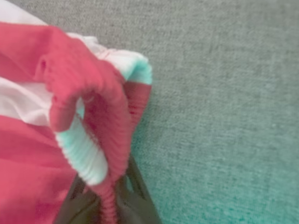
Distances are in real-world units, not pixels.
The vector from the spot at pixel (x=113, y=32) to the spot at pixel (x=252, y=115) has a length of 2.5 inches.
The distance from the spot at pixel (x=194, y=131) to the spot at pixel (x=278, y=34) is 1.9 inches.
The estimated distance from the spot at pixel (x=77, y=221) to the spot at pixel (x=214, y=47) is 3.2 inches.
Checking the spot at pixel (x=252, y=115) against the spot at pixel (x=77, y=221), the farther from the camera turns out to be the spot at pixel (x=252, y=115).
